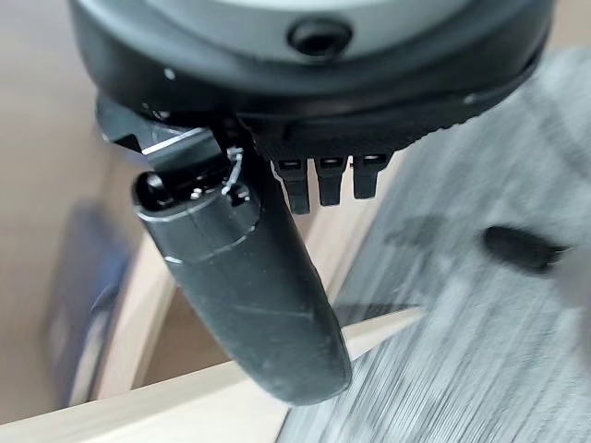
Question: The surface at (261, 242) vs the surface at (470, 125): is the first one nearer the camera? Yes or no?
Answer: yes

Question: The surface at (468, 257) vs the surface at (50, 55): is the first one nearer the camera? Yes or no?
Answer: no

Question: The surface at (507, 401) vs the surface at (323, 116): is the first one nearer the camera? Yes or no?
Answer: no

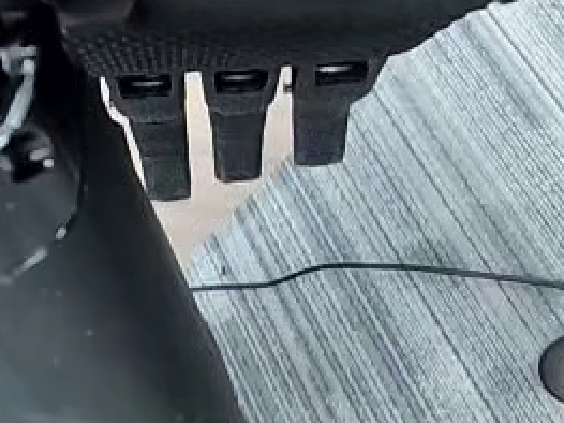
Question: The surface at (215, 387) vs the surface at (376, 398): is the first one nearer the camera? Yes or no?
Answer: yes

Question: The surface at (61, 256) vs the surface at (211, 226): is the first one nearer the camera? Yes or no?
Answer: yes

